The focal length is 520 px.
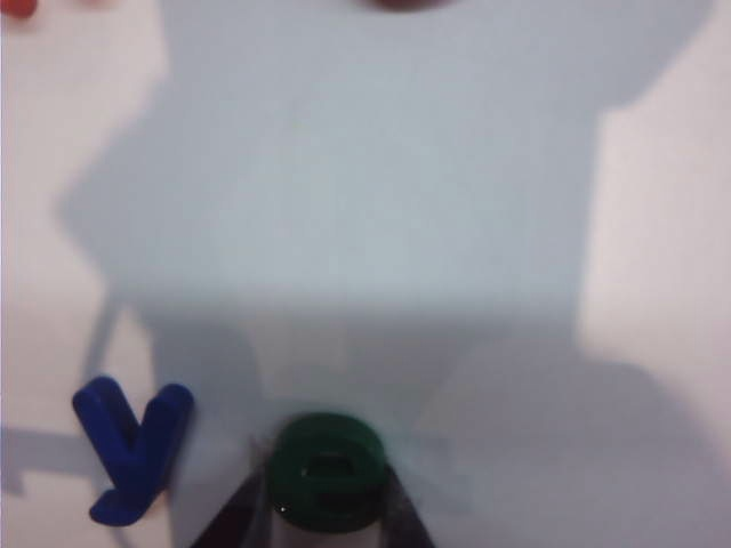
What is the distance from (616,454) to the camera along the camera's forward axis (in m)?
0.094

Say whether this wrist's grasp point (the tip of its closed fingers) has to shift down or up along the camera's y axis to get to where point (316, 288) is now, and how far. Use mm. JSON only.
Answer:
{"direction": "up", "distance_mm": 34}

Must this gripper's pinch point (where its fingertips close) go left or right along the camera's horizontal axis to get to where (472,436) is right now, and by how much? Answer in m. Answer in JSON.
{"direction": "right", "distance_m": 0.028}

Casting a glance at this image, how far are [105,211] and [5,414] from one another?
0.054m

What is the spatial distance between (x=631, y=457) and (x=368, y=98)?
3.07 inches

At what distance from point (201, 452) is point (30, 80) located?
7.6 centimetres

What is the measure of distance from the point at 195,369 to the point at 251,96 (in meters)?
0.052

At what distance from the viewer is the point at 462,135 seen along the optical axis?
3.24 inches

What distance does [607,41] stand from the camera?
0.076 m

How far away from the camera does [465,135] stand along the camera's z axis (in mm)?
82

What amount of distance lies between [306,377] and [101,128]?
0.057m

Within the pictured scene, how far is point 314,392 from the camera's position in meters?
0.099

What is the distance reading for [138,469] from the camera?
10.5cm

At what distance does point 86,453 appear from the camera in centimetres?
11.1

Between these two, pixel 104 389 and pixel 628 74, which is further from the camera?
pixel 104 389

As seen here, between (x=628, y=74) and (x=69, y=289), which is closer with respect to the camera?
(x=628, y=74)

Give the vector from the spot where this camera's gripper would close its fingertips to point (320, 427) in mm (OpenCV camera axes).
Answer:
(-1, -9, 0)

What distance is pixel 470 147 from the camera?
0.271 ft

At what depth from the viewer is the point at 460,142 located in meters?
0.083

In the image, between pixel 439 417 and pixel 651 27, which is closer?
pixel 651 27

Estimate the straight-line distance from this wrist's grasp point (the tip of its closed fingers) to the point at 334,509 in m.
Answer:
0.008

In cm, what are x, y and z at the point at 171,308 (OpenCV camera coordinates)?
(-3.8, 0.7, 9.8)

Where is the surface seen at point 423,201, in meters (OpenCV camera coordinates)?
(0.008, -0.012, 0.086)

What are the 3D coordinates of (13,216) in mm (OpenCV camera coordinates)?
(-67, -10, 97)

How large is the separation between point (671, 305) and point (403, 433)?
5.2 centimetres
